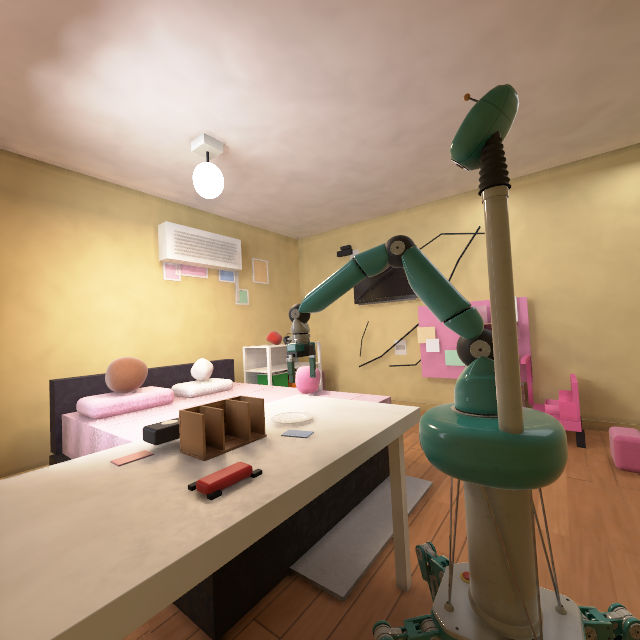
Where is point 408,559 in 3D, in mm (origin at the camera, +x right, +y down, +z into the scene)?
(372, 1006, 1332)

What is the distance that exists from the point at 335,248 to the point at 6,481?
4535 mm

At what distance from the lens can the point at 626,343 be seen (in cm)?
297.5

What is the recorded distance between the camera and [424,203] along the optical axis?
4.113 meters

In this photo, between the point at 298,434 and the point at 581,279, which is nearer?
the point at 298,434

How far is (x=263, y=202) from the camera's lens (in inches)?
150.91

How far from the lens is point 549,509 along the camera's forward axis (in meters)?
1.829

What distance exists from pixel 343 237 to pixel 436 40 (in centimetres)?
312.6

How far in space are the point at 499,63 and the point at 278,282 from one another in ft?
11.978

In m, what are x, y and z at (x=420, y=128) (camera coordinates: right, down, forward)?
(0.808, -1.541, 2.551)

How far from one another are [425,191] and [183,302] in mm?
3132

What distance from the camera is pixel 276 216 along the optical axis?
169.79 inches

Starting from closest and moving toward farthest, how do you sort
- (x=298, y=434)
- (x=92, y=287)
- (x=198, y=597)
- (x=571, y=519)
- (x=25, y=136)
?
(x=298, y=434)
(x=198, y=597)
(x=571, y=519)
(x=25, y=136)
(x=92, y=287)

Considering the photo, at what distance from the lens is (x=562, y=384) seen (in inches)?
128.46

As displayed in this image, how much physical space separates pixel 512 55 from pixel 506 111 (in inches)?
68.85

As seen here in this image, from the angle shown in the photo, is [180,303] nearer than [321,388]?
Yes

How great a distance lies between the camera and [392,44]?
70.15 inches

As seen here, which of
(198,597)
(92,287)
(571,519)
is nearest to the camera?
(198,597)

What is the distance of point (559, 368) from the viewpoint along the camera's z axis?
3278mm

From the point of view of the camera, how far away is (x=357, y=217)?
14.781 feet

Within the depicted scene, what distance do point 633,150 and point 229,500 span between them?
14.164ft

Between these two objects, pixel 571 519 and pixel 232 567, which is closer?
pixel 232 567

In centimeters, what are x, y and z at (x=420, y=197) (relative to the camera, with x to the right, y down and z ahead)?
(124.1, -151.3, 391.5)
